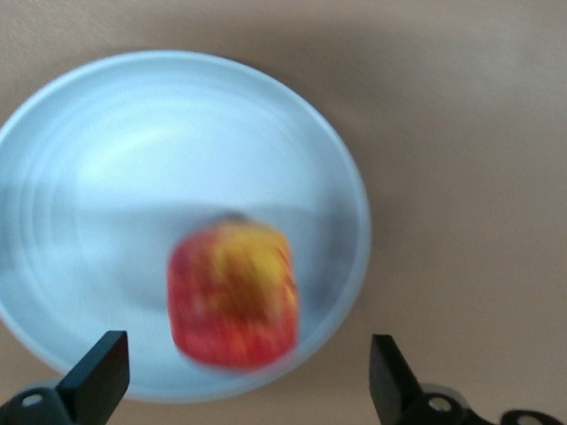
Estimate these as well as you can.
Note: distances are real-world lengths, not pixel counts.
The estimated distance from point x=227, y=336 to point x=545, y=191 is 22 cm.
The Euclidean distance from point x=118, y=239 to point x=447, y=101 measures 20 cm.
Given point x=545, y=191 and point x=227, y=336, the farther one from the lens is point x=545, y=191.
The distance between the camera and point x=423, y=241 comes out to 27 cm.
From where the picture was taken, point x=114, y=213 is about 23 cm away.
